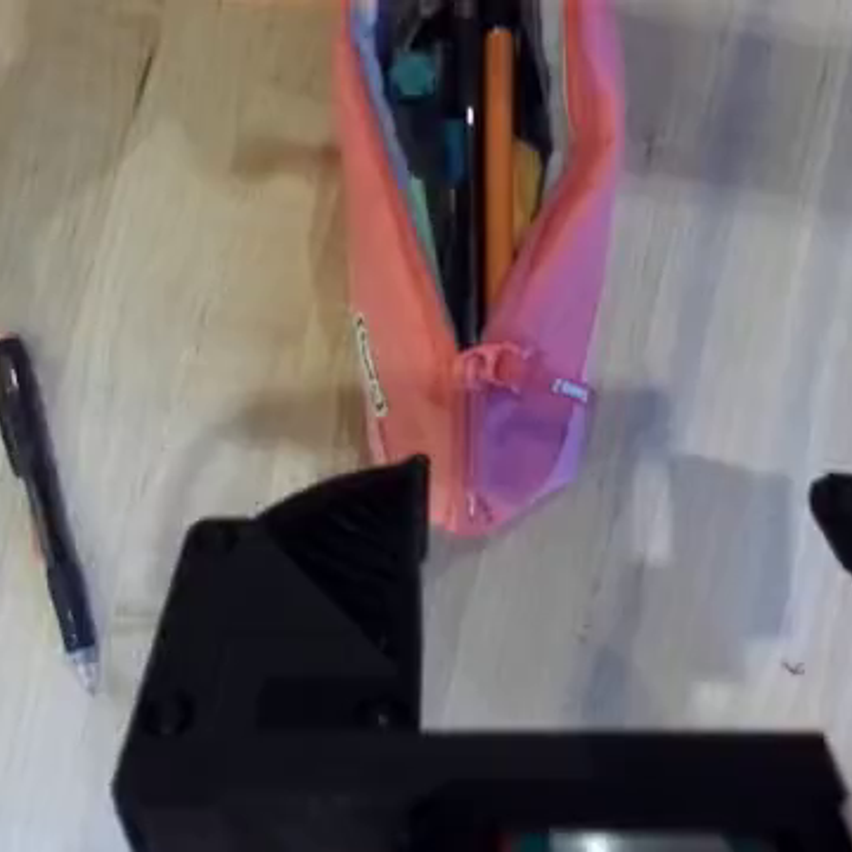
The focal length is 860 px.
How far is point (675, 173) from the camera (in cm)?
35.4
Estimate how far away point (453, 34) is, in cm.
32.8
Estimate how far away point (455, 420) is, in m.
0.259
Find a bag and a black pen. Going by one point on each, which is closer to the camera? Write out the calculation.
Bag: pixel (486, 405), depth: about 25.8 cm
Black pen: pixel (13, 377), depth: about 34.3 cm
Compare the depths: 25.8 < 34.3
Answer: bag
